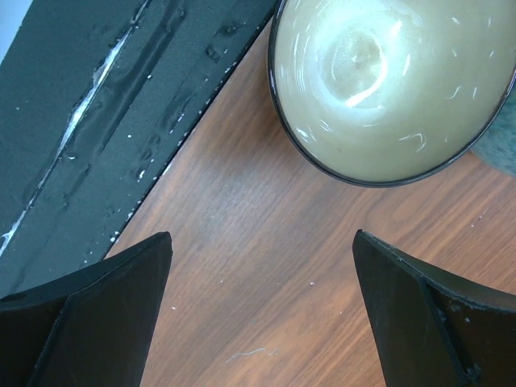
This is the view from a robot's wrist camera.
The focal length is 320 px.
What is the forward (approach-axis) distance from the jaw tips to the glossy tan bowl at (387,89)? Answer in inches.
Approximately 4.2 inches.
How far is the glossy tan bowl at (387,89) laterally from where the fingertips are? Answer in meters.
Right by 0.082 meters.
